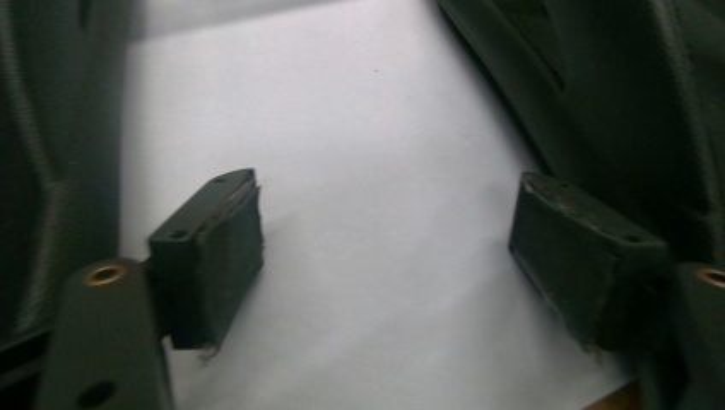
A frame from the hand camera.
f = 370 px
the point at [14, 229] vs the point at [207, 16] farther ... The point at [207, 16].
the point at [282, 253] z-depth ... 0.11 metres.
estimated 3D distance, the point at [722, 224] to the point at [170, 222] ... 0.11 metres.
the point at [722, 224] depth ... 0.08 metres.
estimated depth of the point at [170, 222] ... 0.07 metres.
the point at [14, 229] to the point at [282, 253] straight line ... 0.06 metres.
